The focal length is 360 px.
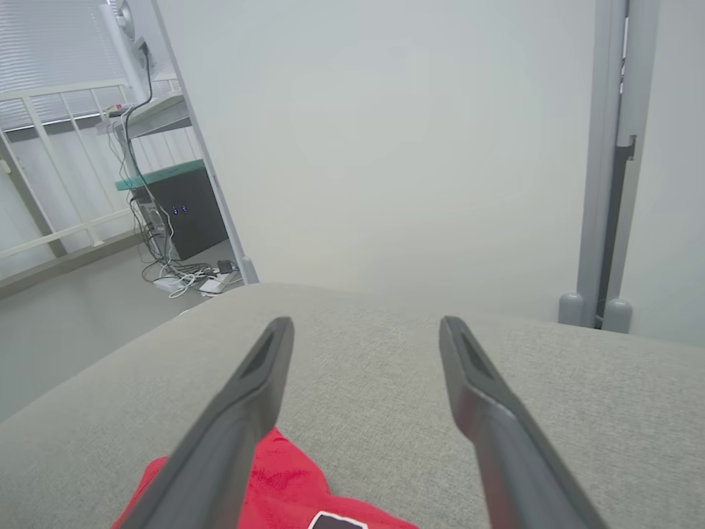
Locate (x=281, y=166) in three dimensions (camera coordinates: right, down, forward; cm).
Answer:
(-18.7, -25.4, 96.9)

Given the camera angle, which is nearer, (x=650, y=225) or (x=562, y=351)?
(x=562, y=351)

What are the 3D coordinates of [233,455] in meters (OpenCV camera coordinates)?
(-0.022, 0.034, 0.063)

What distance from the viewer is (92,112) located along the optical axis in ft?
8.256

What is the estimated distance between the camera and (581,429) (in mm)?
239

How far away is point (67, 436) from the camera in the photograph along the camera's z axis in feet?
1.148

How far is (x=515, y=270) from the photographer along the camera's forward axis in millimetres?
693

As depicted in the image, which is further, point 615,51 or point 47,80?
point 47,80

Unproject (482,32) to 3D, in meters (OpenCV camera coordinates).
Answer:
(0.200, -0.358, 0.580)

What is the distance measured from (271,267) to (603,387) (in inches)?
40.71

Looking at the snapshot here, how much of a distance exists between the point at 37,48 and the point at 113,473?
3.009 metres

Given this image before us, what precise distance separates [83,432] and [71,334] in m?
1.652

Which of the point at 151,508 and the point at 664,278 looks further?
the point at 664,278

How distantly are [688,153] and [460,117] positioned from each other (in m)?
0.331

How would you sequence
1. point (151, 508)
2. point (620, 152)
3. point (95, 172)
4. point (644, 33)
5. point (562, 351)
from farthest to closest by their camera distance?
point (95, 172) → point (620, 152) → point (644, 33) → point (562, 351) → point (151, 508)

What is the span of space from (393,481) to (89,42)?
10.691 feet

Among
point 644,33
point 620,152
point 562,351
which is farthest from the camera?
point 620,152

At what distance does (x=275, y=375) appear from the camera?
0.083 metres

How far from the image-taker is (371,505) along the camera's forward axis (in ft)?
0.664

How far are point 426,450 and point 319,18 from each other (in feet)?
2.591

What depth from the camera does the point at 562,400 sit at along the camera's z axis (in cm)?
26.7

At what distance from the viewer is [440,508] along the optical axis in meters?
0.206

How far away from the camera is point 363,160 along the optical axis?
808mm
